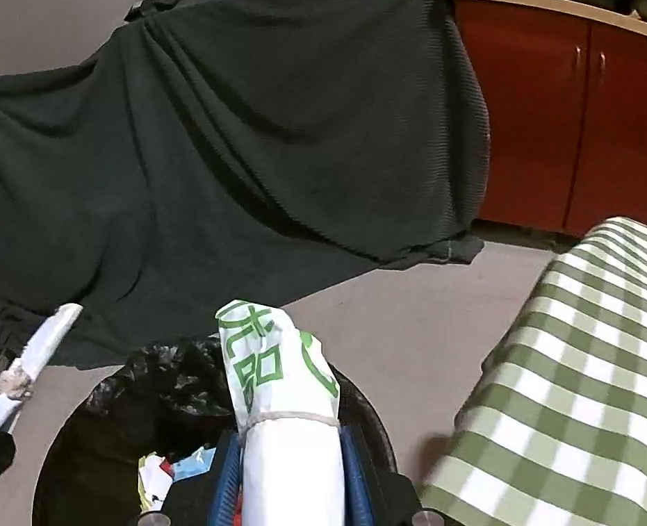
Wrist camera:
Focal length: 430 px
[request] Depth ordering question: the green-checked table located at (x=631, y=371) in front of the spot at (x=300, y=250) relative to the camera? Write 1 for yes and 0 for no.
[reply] 1
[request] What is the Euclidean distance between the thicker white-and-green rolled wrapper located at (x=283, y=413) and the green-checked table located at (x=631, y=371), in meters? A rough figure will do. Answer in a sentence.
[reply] I get 0.17 meters.
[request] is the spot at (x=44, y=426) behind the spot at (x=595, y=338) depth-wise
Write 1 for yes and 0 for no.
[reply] 1
